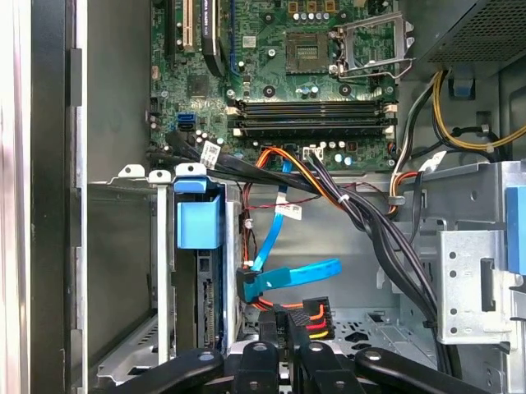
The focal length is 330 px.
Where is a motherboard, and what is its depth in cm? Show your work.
Location: (249, 77)
Endpoints: (151, 86), (395, 86)
Span in pixels = 395 − 151 = 244 px
Physical span ≈ 24.2 cm
Distance from the camera = focal length × physical span ÷ span in pixels = 330 × 24.2 ÷ 244 = 32.7 cm
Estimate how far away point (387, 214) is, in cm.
29.2
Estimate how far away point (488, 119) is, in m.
0.325
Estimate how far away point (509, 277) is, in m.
0.172
